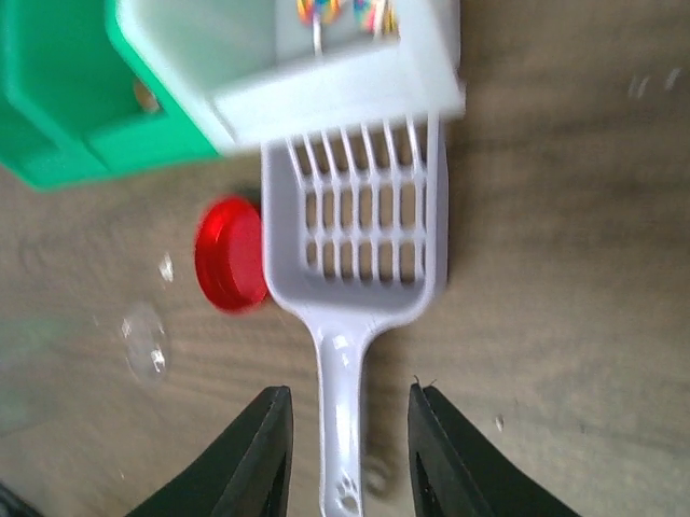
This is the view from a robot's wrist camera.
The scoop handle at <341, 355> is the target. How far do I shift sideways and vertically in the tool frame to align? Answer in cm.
0.3 left, then 4.2 down
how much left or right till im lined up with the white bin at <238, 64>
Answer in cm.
5.4 left
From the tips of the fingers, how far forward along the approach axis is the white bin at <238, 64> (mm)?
149
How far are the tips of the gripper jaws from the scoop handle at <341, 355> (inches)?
3.3
